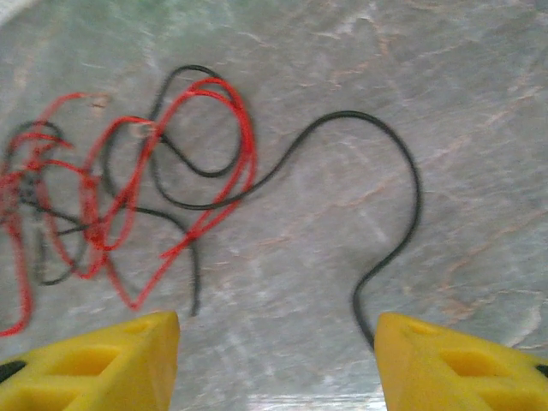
[request] Is the point at (333, 304) at a shallower depth than the point at (112, 345)? Answer yes or no.
[reply] No.
[request] which one closer to camera, the point at (272, 324) or the point at (62, 335)?
[reply] The point at (272, 324) sits closer.
[request] If I'm looking through this camera, how far away is the point at (27, 259)?
[reply] The point at (27, 259) sits about 294 millimeters away.
